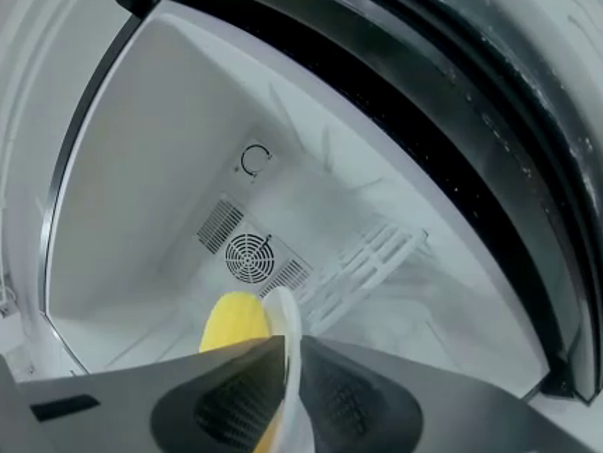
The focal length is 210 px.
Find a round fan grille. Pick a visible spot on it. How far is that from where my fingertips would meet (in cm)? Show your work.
Where the fingertips would meet: pixel (280, 329), depth ~ 10.7 cm
Round fan grille: pixel (248, 253), depth ~ 33.6 cm
Ahead = object depth - fingertip depth = 33.6 - 10.7 = 22.9 cm
Right of the fingertips ~ -6.4 cm
Down from the fingertips ~ -1.5 cm
Straight-line distance = sqrt(ahead**2 + right**2 + down**2) = sqrt(22.9**2 + (-6.4)**2 + (-1.5)**2) = 23.8 cm
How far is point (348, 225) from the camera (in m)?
0.30
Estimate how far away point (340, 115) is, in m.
0.10
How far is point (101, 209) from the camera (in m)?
0.18
